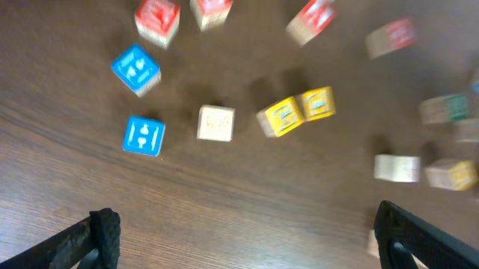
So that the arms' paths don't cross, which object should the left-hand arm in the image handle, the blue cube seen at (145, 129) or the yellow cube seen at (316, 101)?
the blue cube
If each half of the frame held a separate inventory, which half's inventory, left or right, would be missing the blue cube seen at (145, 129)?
right
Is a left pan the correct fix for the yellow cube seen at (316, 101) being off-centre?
no
